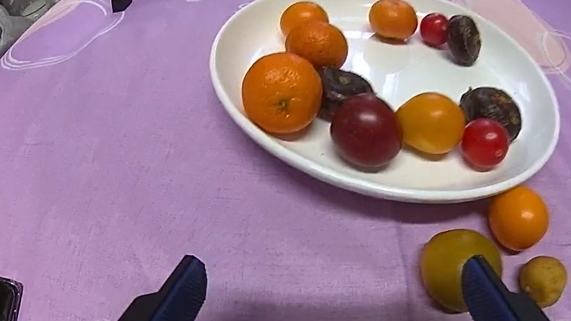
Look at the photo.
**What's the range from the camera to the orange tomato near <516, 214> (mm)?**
The depth is 164 millimetres.

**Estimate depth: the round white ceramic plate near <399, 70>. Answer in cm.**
26.8 centimetres, roughly.

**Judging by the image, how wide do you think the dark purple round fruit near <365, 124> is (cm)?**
Somewhere near 3.9 centimetres.

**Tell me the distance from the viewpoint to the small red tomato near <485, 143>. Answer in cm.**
Maybe 18.8 centimetres.

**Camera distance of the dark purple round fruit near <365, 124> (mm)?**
Around 175 millimetres.

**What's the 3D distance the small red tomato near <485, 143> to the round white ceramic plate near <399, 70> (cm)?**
Looks like 10.7 centimetres.

